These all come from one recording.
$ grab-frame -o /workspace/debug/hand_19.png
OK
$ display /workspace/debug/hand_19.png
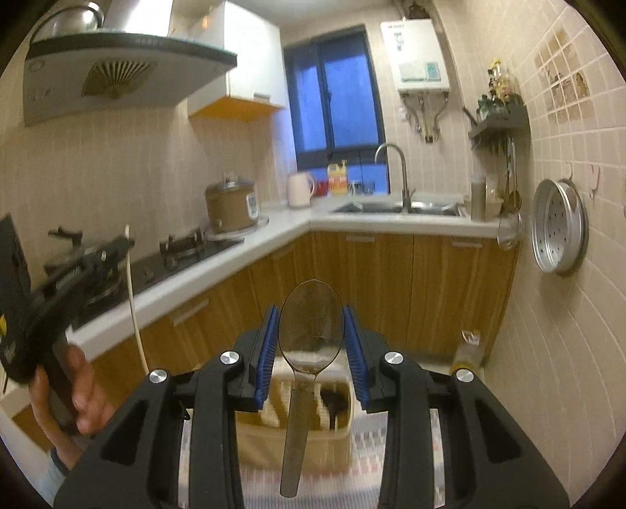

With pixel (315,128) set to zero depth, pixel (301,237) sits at -51.9 centimetres.
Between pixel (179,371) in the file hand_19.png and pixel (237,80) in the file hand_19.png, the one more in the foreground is pixel (179,371) in the file hand_19.png.
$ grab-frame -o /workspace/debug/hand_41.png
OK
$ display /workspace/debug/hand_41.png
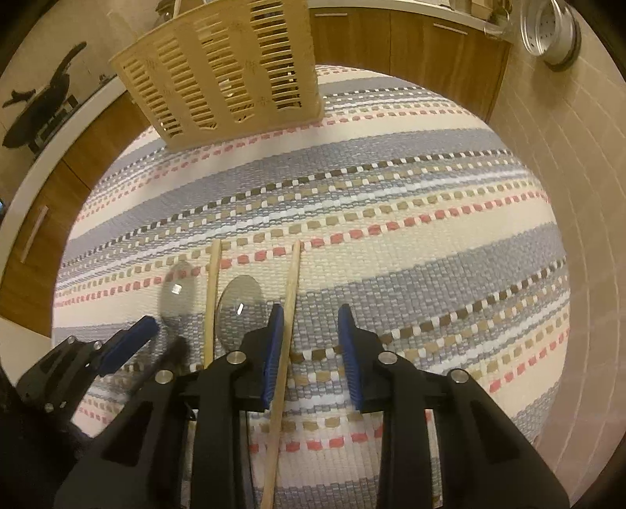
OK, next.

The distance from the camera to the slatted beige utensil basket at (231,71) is 15.2 centimetres.
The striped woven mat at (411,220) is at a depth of 15.9 centimetres.
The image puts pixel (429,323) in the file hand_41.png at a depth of 12.9 centimetres.
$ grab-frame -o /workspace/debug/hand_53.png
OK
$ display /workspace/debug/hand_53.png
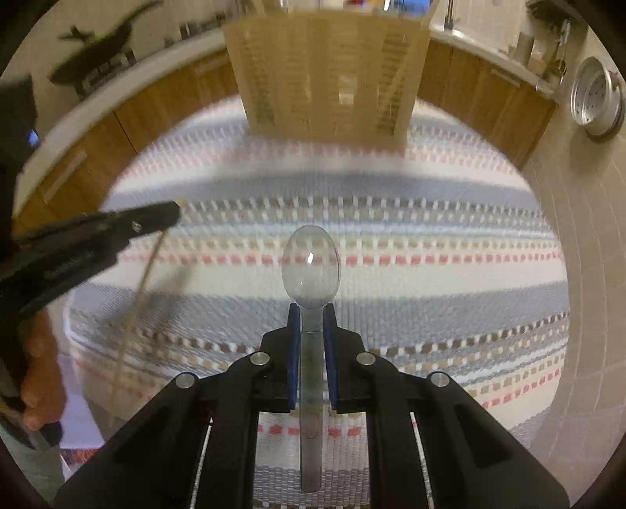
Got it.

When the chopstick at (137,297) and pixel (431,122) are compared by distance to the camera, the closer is the chopstick at (137,297).
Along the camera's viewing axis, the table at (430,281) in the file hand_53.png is 17.3 centimetres out.
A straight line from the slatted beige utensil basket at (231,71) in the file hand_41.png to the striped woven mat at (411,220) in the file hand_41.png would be 19.1 centimetres long.
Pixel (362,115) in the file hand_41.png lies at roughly 21.4 centimetres from the camera.
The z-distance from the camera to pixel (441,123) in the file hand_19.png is 119.8 centimetres.
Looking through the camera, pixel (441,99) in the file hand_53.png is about 83.0 centimetres away.
